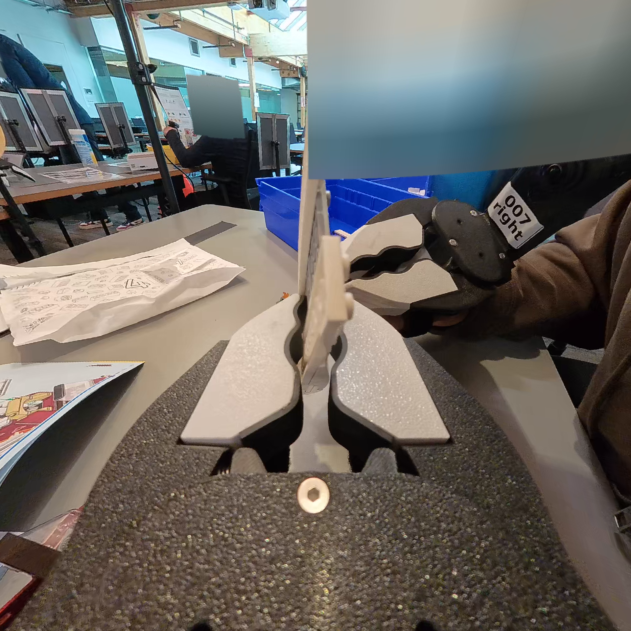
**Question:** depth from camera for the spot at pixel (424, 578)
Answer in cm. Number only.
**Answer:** 4.0

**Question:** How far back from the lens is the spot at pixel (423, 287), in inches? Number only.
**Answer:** 6.7

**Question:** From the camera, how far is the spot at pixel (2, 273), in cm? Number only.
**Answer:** 34.7

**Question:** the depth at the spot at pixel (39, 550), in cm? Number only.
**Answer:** 10.4

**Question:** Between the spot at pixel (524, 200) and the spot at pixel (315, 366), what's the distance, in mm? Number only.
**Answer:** 183

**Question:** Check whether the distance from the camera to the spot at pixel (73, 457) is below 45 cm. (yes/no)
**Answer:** yes

